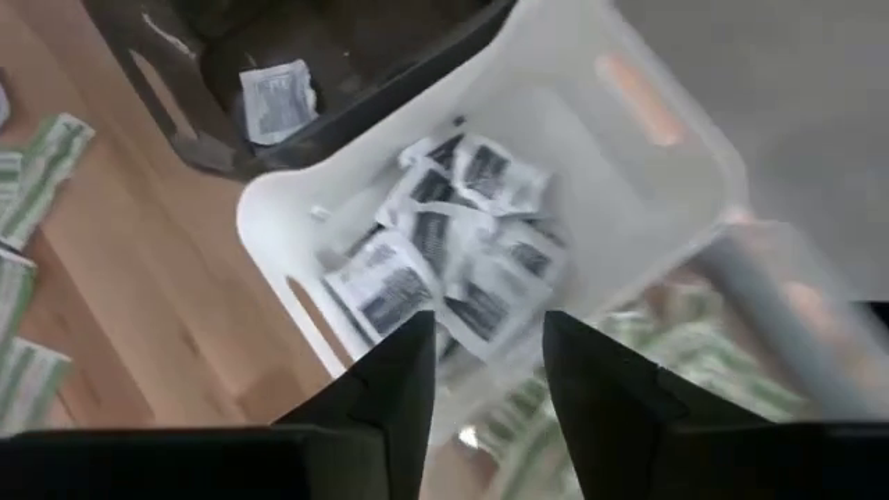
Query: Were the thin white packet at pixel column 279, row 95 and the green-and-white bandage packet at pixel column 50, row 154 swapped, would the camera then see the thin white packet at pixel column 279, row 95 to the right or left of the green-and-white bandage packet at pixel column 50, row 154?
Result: left
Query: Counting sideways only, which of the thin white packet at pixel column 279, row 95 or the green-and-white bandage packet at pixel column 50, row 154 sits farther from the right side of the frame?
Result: the green-and-white bandage packet
